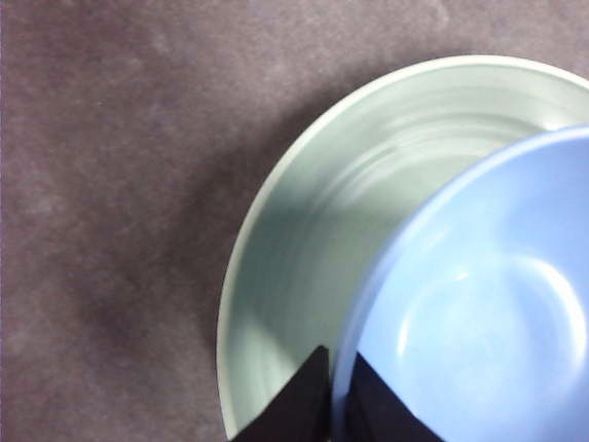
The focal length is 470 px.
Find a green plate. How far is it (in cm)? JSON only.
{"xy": [414, 127], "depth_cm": 17.2}
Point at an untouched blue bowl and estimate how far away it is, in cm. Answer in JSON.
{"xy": [506, 310], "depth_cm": 16.3}
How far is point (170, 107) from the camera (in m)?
0.169
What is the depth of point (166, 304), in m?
0.162
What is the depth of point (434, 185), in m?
0.181
